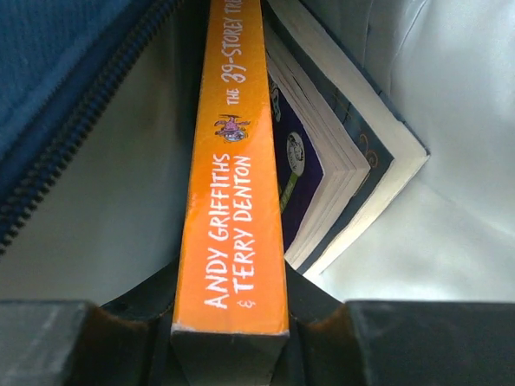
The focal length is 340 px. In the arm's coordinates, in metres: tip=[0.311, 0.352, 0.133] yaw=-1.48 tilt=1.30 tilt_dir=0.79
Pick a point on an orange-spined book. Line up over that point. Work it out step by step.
Orange-spined book: at (233, 173)
Going straight down, the gripper lands at: (386, 238)
Error right in the image ~ 0.053 m (measured parallel to the ground, though from here the point appears left of the landing spot)
Error up in the image ~ 0.029 m
Image right, in the arm's axes = (cos(yaw), sin(yaw)) = (cos(-1.48), sin(-1.48)) = (0.091, -0.996)
Image up, in the arm's axes = (-sin(yaw), cos(yaw)) = (0.996, 0.091)
Move = error right * image right + error up * image up = 0.053 * (0.091, -0.996) + 0.029 * (0.996, 0.091) = (0.034, -0.050) m
Goal = tip + move = (0.311, 0.352) + (0.034, -0.050) = (0.345, 0.302) m
Length of the move = sqrt(0.034**2 + (-0.050)**2) = 0.060 m
Already lined up (within 0.02 m)? 0.060 >= 0.02, so no
